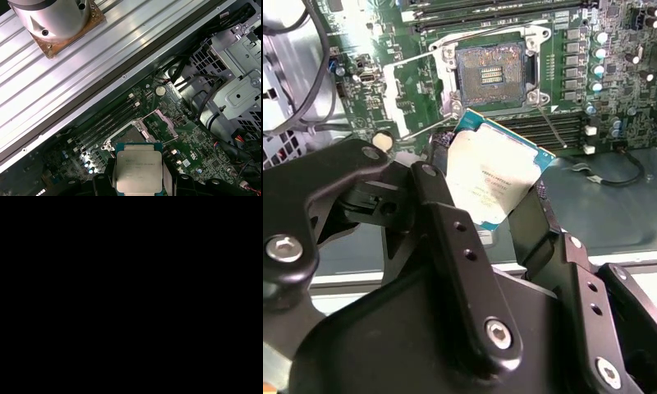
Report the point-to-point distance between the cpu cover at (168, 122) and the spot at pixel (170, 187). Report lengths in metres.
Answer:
0.174 meters.
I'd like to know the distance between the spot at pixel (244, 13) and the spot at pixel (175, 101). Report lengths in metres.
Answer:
0.177 meters.
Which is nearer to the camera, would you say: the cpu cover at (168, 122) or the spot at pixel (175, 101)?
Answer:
The cpu cover at (168, 122).
